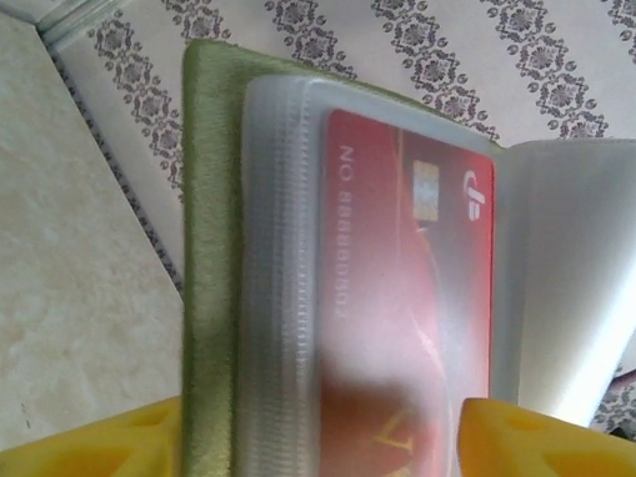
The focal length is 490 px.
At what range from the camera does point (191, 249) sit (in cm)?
7.5

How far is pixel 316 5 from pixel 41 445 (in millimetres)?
751

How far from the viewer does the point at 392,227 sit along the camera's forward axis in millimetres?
94

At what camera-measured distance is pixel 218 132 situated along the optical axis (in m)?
0.077

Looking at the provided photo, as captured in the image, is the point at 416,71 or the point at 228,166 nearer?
the point at 228,166

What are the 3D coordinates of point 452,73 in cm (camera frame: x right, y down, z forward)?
(19.3, -23.7, 69.8)

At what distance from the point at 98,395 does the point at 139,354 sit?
3.54 inches

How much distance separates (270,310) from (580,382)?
0.315 feet

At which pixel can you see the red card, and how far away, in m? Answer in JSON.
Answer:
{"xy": [402, 261], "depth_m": 0.096}

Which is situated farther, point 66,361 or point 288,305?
point 66,361

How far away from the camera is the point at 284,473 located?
0.075 m

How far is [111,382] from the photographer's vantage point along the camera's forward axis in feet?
1.660

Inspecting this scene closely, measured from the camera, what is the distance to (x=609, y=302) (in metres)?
0.125

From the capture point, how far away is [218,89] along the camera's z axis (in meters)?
0.078

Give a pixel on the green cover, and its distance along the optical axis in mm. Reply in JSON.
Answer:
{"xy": [208, 250], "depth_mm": 76}

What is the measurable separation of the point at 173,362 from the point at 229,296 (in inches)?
23.18

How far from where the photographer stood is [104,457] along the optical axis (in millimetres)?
74

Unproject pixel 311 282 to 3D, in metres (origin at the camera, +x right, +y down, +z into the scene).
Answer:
(-0.001, 0.007, 0.080)

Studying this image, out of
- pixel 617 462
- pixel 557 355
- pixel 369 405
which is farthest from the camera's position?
pixel 557 355
